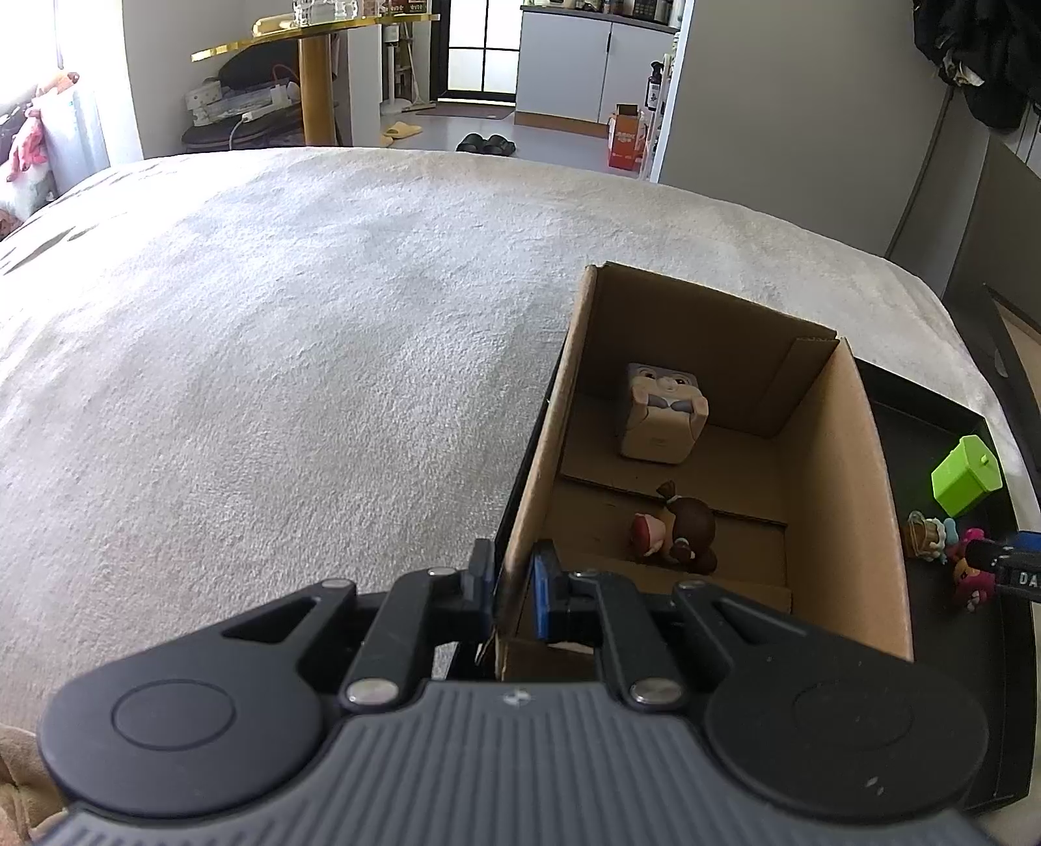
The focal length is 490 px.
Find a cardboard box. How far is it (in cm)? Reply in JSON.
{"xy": [786, 462], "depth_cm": 27.0}
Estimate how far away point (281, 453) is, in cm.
27.5
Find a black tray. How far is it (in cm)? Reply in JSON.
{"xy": [912, 442], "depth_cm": 31.4}
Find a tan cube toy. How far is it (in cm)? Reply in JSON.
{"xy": [663, 415], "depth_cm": 24.9}
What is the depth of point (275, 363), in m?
0.327
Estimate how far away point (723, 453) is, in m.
0.281
